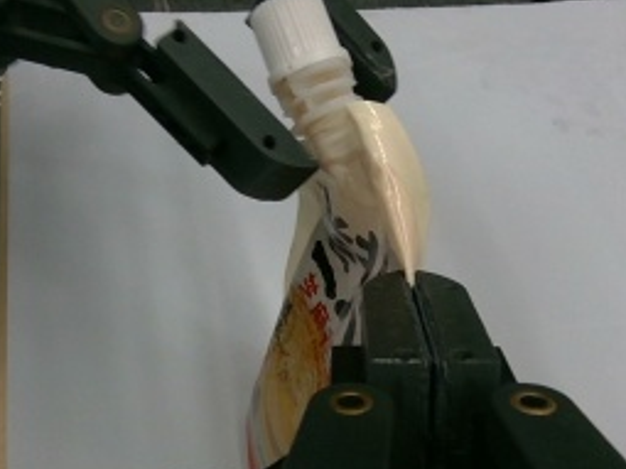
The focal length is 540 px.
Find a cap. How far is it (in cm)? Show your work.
Location: (288, 18)
Opposite edges: (260, 48), (329, 20)
Size in pixels = √((329 − 260)² + (48 − 20)²) = 74 px
Physical size ≈ 1.3 cm
Depth = focal length × physical size / size in pixels = 540 × 1.3 / 74 = 9.5 cm
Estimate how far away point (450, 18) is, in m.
0.38
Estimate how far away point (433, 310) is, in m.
0.09
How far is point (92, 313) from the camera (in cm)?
23.9
